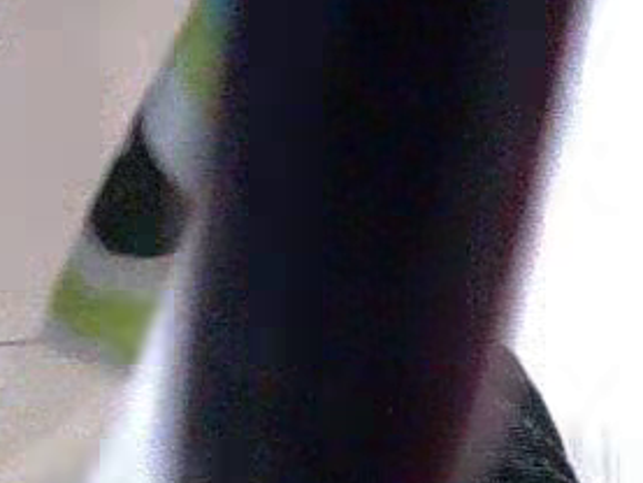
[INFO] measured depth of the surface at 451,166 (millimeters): 76
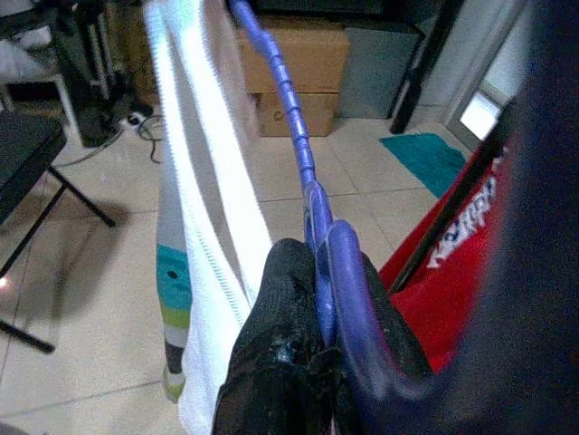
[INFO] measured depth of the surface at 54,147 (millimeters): 859
